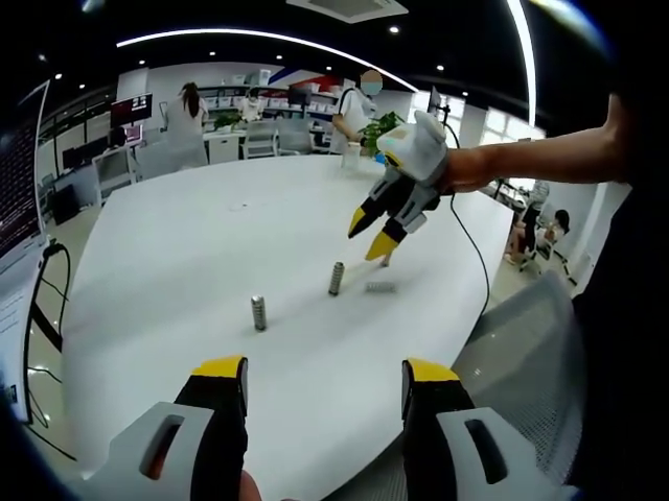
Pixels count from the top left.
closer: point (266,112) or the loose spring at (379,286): The loose spring at (379,286)
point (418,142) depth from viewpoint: 20.2 cm
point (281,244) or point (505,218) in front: Point (281,244)
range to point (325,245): 45.5 cm
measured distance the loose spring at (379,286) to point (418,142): 23.9 cm
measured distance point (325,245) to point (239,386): 39.0 cm
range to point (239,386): 7.5 cm
